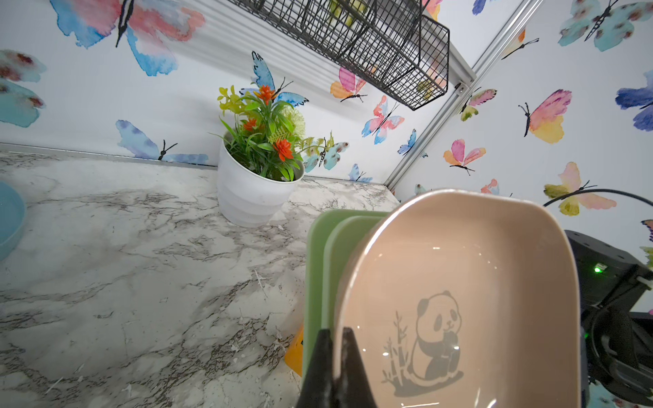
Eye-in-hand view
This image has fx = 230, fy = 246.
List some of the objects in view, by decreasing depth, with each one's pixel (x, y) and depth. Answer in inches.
white flower pot: [247, 199], 12.9 in
orange object: [283, 147], 11.8 in
artificial flower plant: [267, 134], 11.4 in

